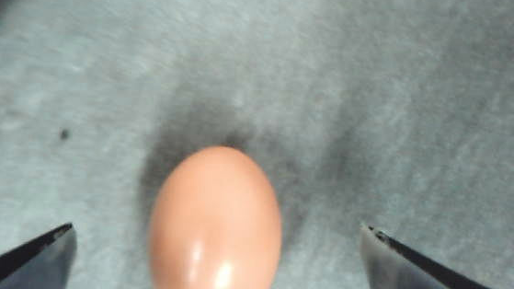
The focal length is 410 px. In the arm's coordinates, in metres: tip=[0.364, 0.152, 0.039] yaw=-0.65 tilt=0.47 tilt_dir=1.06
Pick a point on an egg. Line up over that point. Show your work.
Egg: at (215, 240)
Going straight down, the gripper lands at: (226, 235)
Gap right in the image ~ -0.002 m
Gap up in the image ~ 0.000 m
Image right, in the arm's axes = (cos(yaw), sin(yaw)) = (cos(-0.65), sin(-0.65)) = (0.796, -0.605)
Image up, in the arm's axes = (-sin(yaw), cos(yaw)) = (0.605, 0.796)
Move = gap right * image right + gap up * image up = -0.002 * (0.796, -0.605) + 0.000 * (0.605, 0.796) = (-0.002, 0.001) m
New position = tip + move = (0.364, 0.152) + (-0.002, 0.001) = (0.362, 0.153) m
Distance to move = sqrt((-0.002)**2 + 0.001**2) = 0.002 m
Already lined up (within 0.02 m)? 0.002 < 0.02, so yes
